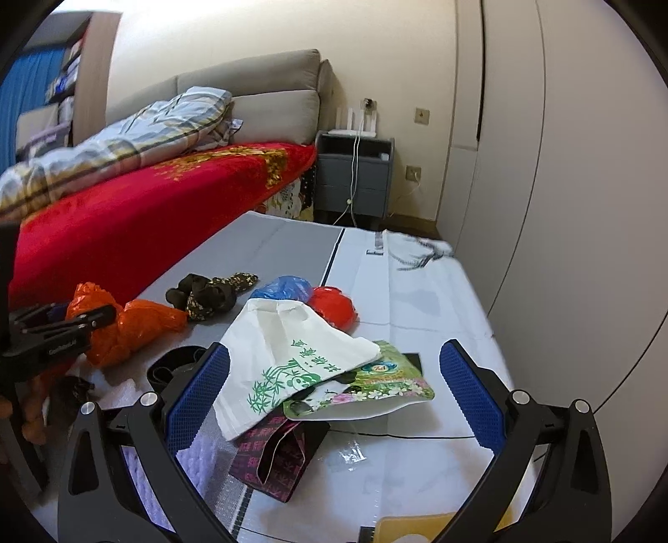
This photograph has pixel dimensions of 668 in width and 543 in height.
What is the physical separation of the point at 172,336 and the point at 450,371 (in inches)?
10.33

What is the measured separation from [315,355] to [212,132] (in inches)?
43.62

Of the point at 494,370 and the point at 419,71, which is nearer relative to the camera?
the point at 494,370

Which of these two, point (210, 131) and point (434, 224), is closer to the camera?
point (210, 131)

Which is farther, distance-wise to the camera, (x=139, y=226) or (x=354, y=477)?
(x=139, y=226)

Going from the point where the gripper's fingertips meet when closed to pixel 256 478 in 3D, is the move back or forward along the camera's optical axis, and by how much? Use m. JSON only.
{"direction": "back", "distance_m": 0.029}

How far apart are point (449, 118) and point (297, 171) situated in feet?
3.056

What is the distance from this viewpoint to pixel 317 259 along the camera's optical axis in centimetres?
39.9

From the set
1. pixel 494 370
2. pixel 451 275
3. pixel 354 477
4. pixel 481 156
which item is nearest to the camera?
pixel 354 477

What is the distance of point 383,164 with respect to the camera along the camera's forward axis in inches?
39.67

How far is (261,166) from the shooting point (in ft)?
2.190

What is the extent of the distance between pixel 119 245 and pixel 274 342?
0.273m

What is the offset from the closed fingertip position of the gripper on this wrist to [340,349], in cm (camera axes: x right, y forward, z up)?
(0.4, 5.6, -1.9)

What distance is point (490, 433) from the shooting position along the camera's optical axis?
6.0cm

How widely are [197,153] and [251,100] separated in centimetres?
47.7

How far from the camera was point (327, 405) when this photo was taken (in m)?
0.130

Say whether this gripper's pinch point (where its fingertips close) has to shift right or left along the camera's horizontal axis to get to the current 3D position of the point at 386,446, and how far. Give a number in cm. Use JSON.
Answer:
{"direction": "right", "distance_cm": 3.9}

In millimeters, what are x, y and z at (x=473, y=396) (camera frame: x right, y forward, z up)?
(50, 75, -44)

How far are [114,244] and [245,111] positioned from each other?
3.458 ft

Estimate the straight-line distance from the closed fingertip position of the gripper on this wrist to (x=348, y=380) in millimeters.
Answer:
39

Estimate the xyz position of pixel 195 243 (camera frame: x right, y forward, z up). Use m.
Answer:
(-0.248, 0.411, 0.056)

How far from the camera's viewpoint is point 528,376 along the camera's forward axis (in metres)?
0.380

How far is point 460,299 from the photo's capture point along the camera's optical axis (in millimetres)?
330

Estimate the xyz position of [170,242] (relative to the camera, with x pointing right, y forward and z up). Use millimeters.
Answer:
(-263, 352, 53)

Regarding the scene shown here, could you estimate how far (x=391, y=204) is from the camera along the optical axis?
56.01 inches

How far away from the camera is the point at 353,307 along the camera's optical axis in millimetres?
280

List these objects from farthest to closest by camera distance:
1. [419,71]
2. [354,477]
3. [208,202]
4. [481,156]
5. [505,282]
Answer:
[419,71]
[481,156]
[505,282]
[208,202]
[354,477]
